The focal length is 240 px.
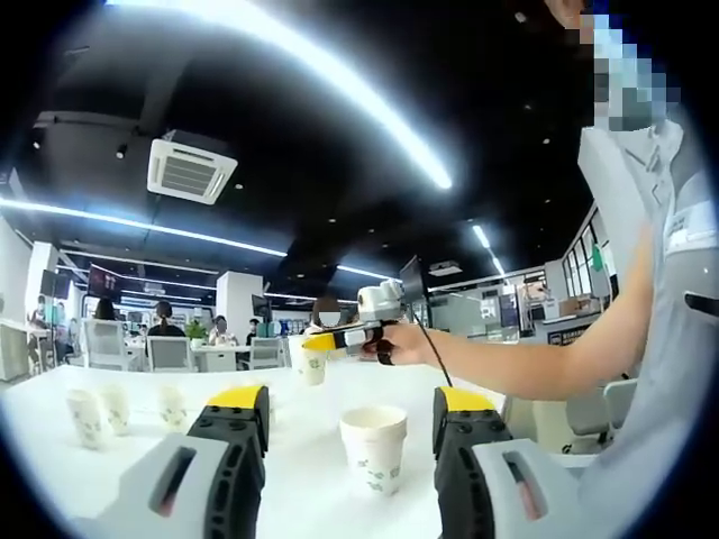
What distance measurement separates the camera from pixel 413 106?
1.616 metres

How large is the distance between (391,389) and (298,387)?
1.096 feet

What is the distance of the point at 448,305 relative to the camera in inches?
237.13

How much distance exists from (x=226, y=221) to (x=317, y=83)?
253.3cm

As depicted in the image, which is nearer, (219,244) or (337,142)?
(337,142)

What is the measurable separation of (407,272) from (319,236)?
2.259 m

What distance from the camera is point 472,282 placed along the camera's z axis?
5.965 meters

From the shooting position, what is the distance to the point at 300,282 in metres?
6.285

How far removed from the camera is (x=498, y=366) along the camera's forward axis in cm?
31.2

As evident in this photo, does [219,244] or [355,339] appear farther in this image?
[219,244]

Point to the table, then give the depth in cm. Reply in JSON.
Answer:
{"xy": [300, 483], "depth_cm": 21.2}

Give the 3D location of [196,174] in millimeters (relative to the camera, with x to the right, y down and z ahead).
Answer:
(-1623, -1093, 1803)

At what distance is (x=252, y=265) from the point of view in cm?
526.2

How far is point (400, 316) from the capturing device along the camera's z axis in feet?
1.359

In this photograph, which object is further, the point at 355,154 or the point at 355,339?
the point at 355,154

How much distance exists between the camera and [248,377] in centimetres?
92.6

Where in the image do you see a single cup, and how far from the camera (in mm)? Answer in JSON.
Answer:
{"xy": [374, 447], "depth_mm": 191}

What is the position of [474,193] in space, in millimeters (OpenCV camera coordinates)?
(1696, -1283, 2937)

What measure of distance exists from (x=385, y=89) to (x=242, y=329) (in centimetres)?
559.7
